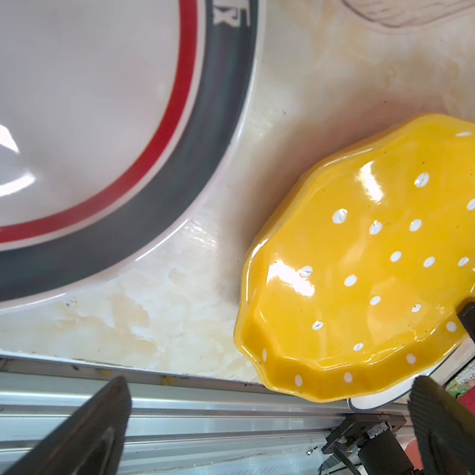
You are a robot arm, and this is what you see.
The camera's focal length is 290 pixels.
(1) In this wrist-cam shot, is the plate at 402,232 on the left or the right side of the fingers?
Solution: right
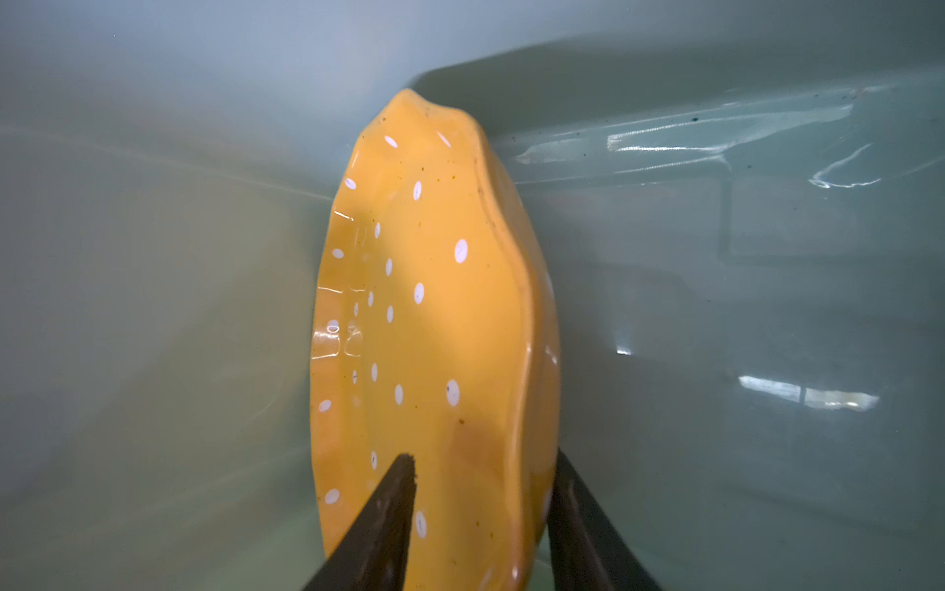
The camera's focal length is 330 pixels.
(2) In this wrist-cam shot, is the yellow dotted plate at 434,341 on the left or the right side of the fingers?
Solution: left
